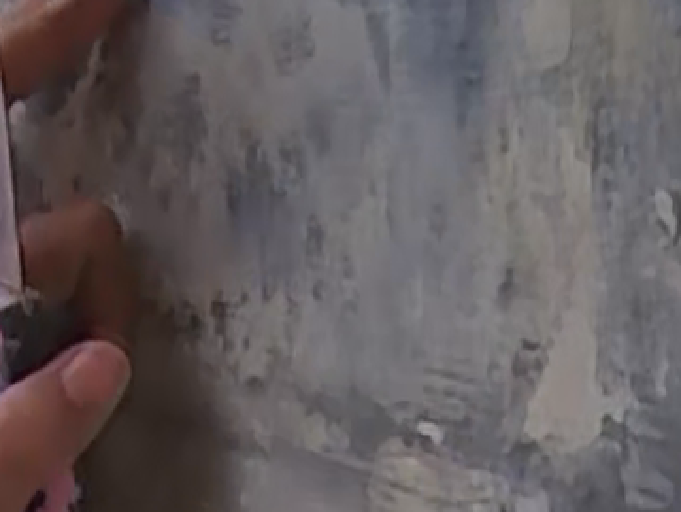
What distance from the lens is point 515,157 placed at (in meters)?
0.254

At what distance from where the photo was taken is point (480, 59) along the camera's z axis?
258 mm

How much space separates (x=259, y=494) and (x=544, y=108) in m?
0.105

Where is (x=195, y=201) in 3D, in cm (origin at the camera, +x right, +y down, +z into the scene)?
(-3.1, -1.2, 30.4)

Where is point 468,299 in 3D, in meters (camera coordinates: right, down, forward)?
(0.024, 0.008, 0.259)

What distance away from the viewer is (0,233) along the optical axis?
0.955 ft

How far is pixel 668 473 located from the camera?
23.5 cm

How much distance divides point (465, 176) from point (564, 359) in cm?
3.8

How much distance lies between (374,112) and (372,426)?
0.202ft

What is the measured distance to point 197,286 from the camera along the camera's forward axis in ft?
0.991

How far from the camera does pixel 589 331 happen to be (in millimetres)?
244

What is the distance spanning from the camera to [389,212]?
0.880 feet

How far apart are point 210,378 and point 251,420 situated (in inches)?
0.63

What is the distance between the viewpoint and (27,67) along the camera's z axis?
0.340 m

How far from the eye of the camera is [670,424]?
0.233 meters

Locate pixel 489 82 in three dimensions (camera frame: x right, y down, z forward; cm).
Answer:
(2.7, -3.2, 25.6)

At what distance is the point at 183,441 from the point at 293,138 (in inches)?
2.99

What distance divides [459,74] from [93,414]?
100 mm
